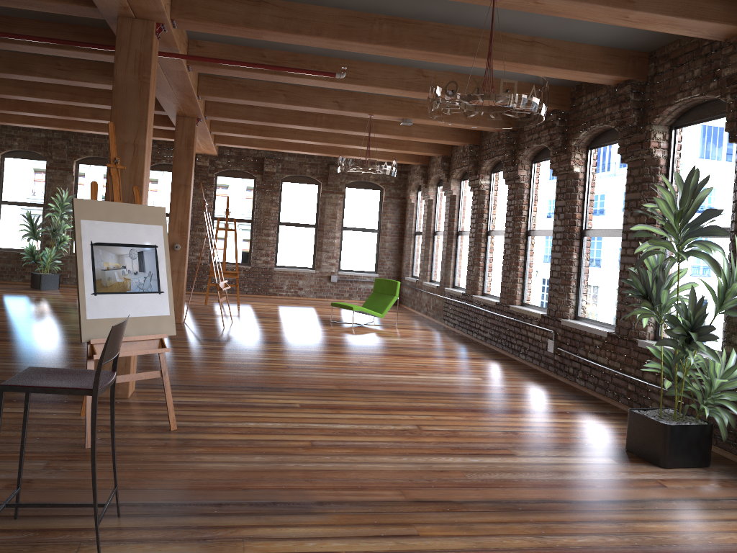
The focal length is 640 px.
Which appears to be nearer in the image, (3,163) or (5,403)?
(5,403)

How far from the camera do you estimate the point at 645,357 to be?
5.82 metres

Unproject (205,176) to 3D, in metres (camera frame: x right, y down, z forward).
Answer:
(-3.63, -1.56, 14.18)

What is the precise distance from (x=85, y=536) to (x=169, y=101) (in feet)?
21.6

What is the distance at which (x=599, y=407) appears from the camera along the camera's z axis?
6.09 m

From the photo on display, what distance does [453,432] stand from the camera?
4.91m

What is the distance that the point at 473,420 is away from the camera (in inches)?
209

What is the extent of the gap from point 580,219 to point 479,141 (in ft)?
10.9

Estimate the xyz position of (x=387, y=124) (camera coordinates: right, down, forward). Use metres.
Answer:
(0.30, -1.94, 10.05)

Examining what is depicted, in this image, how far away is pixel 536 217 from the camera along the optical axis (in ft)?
28.4

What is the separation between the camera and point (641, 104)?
6.03 meters

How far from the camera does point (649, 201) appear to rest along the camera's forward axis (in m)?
5.99

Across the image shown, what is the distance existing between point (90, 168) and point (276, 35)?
32.8ft

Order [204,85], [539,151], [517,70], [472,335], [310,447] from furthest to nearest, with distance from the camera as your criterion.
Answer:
[472,335], [539,151], [204,85], [310,447], [517,70]

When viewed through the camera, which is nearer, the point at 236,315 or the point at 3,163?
the point at 236,315

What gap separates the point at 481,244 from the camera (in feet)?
33.7

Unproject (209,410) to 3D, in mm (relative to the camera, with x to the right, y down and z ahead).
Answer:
(-1254, 1288, 5016)

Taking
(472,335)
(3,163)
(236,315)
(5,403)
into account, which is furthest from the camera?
(3,163)

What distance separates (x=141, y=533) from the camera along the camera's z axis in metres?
2.94

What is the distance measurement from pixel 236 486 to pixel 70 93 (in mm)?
7508

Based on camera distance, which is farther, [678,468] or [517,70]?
[678,468]

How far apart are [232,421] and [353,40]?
329 cm

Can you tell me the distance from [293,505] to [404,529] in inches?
24.0
